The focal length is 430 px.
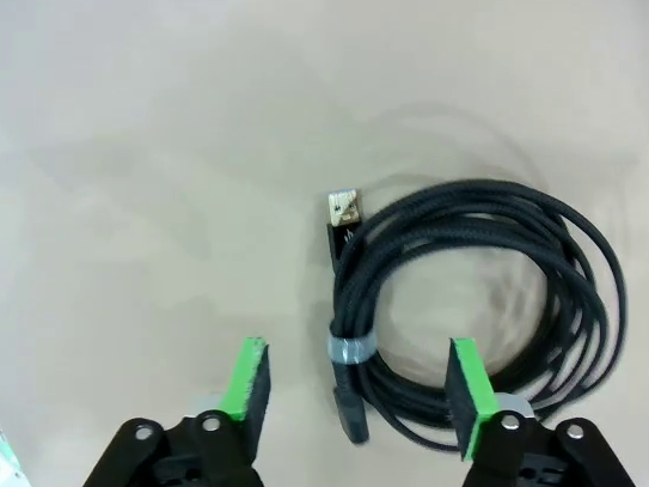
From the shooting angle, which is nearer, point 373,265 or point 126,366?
point 373,265

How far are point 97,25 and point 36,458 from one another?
0.978 ft

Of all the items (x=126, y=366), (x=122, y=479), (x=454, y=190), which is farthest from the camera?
(x=126, y=366)

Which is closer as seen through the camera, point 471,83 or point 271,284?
point 471,83

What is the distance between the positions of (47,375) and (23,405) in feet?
0.16

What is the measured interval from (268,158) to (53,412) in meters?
0.22

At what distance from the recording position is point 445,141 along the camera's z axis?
16.6 cm

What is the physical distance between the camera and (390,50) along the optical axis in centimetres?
15.7

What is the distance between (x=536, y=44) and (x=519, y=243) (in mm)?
83

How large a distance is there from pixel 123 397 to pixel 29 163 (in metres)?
0.14

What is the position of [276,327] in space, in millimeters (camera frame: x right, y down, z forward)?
(-22, 38, 196)

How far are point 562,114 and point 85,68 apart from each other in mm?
211

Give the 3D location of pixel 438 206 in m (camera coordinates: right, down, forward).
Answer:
(0.043, -0.014, 0.160)

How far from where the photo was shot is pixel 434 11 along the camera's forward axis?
0.495 feet

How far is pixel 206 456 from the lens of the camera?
0.09m

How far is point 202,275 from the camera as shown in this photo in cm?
19.1

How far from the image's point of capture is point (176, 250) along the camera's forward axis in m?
0.19

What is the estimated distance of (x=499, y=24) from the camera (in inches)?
5.90

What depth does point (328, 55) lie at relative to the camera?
6.28 inches

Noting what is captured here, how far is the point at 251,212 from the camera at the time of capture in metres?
0.18

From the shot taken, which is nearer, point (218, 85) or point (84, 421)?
point (218, 85)

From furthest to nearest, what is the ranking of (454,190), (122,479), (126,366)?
(126,366) > (454,190) > (122,479)

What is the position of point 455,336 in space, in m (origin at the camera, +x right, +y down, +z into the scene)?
(0.061, 0.043, 0.192)
